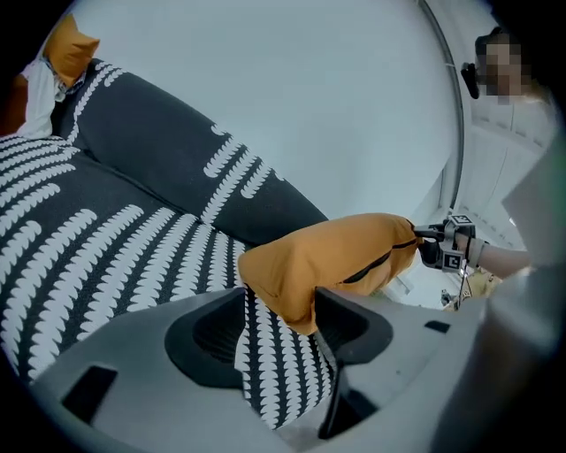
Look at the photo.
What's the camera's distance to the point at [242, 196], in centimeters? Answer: ~43.9 cm.
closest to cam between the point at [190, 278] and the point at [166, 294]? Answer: The point at [166, 294].
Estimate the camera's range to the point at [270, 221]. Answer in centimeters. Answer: ~51.8 cm.
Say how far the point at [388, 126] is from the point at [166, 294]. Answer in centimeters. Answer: ~113.0 cm.
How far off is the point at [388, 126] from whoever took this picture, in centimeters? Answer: ~52.8 cm.
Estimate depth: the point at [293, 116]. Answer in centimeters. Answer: ~42.9 cm.
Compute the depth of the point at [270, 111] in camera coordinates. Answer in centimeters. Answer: ~39.9 cm.
